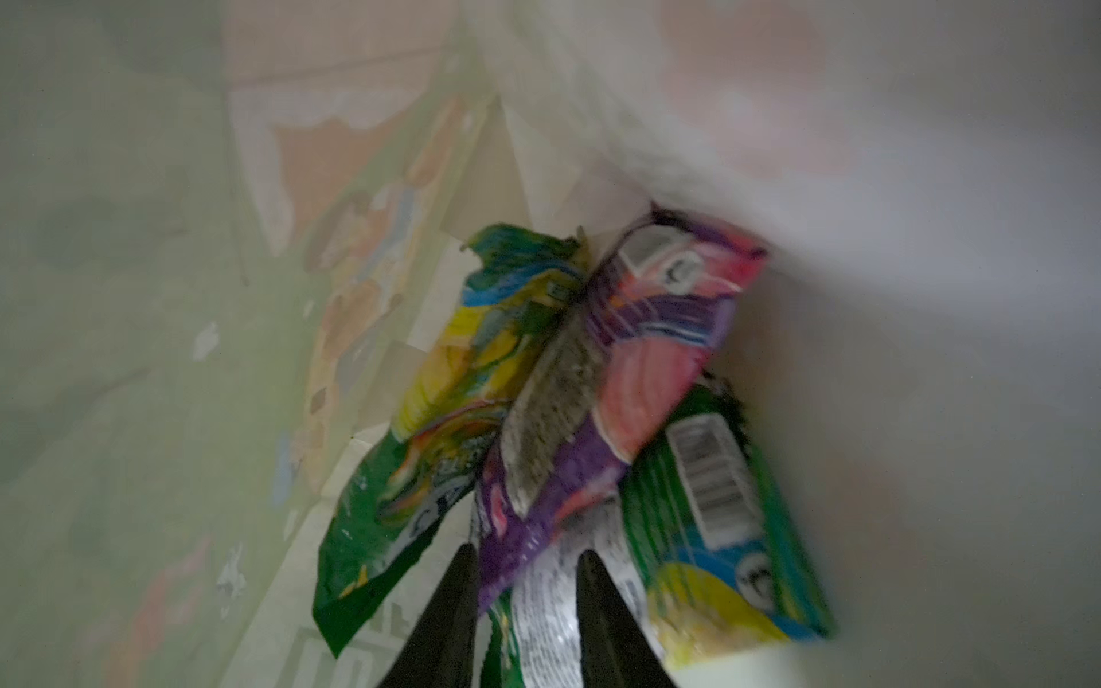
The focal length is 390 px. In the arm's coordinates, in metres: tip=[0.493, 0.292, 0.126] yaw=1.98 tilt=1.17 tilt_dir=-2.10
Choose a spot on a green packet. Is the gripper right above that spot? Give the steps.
Green packet: pixel (694, 538)
Going straight down, the gripper lands at: (643, 554)
Offset right in the picture ~ 0.016 m
Offset up in the picture ~ 0.005 m
Picture right, in the arm's axes = (cos(yaw), sin(yaw)) = (cos(1.98), sin(1.98)) = (-0.398, 0.917)
Picture up, in the arm's axes = (-sin(yaw), cos(yaw)) = (-0.917, -0.398)
Move = offset right * picture right + offset up * picture up = 0.016 * (-0.398, 0.917) + 0.005 * (-0.917, -0.398) = (-0.011, 0.013) m
Goal = tip + move = (0.493, 0.292) + (-0.011, 0.013) = (0.482, 0.305) m
Length of the move = sqrt((-0.011)**2 + 0.013**2) = 0.017 m
Lined up (within 0.02 m)? 0.017 < 0.02, so yes
